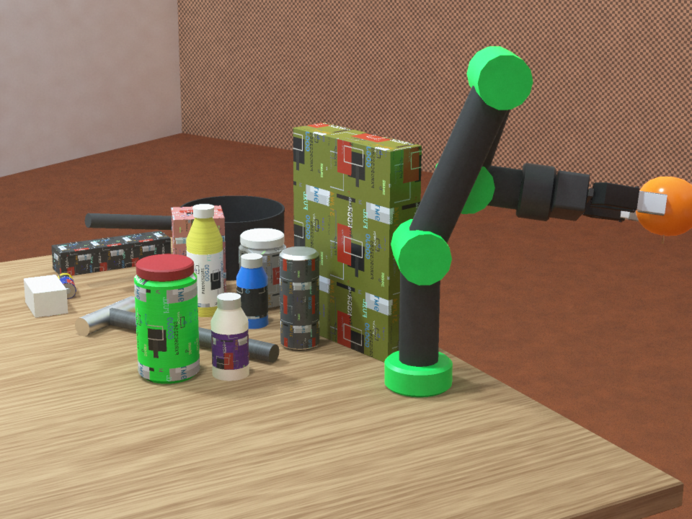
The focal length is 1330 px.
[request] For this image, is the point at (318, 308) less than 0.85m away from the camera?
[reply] nope
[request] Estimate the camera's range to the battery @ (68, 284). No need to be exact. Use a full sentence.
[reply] The photo places the battery @ (68, 284) at a depth of 2.0m.
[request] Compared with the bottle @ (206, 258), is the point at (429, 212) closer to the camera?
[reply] yep
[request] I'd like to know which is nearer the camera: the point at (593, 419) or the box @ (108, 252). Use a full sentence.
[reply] Of the two, the point at (593, 419) and the box @ (108, 252), the one nearest the camera is the box @ (108, 252).
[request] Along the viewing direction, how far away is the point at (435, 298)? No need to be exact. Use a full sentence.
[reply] The point at (435, 298) is at a depth of 1.6m.
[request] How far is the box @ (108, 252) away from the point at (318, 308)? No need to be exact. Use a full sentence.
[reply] The estimated distance from the point at (318, 308) to the box @ (108, 252) is 0.5m.
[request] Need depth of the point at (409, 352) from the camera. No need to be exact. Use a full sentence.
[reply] In this image, the depth of the point at (409, 352) is roughly 1.6m.
